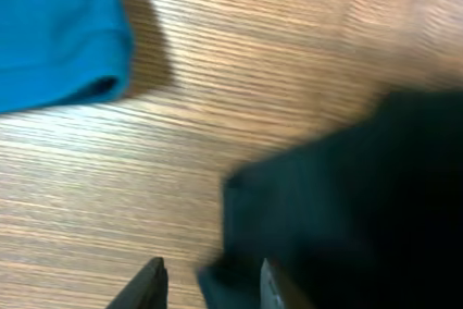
(1) What's the spacing between the jaw tips and the black garment at (412, 193)?
Solution: Approximately 13.6 cm.
